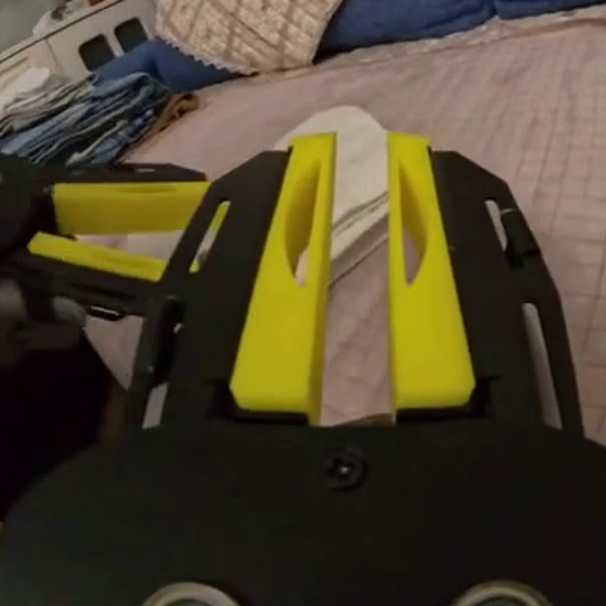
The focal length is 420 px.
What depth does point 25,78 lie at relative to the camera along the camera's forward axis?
1132 millimetres

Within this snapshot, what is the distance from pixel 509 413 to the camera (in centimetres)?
6.2

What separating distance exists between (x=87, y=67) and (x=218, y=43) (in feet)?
3.050

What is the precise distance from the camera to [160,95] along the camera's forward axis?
0.987 metres

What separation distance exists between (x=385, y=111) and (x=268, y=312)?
1.588ft

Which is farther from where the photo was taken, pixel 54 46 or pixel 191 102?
pixel 54 46

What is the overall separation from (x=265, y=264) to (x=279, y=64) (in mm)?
949

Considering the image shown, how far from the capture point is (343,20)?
0.701m

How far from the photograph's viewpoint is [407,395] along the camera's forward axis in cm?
6.7

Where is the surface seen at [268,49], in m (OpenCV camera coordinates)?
(-0.096, -0.565, 0.855)

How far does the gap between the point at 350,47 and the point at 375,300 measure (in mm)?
713

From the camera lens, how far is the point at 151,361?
76mm

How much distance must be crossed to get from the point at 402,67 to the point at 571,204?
43.8 centimetres

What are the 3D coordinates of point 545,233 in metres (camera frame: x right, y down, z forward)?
(0.159, -0.037, 0.251)

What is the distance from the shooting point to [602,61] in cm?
32.6

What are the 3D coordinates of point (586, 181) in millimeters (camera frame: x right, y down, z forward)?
(205, -74, 255)

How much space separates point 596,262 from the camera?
21.8 cm

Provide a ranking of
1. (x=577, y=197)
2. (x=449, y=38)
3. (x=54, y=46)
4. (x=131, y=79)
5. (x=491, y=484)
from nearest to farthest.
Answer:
(x=491, y=484) < (x=577, y=197) < (x=449, y=38) < (x=131, y=79) < (x=54, y=46)

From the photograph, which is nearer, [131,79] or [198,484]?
[198,484]

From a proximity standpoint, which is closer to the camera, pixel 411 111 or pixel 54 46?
pixel 411 111

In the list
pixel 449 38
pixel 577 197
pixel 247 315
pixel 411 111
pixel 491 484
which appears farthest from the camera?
pixel 449 38

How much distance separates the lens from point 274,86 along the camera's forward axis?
2.651ft

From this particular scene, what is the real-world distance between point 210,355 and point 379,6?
79.5 centimetres
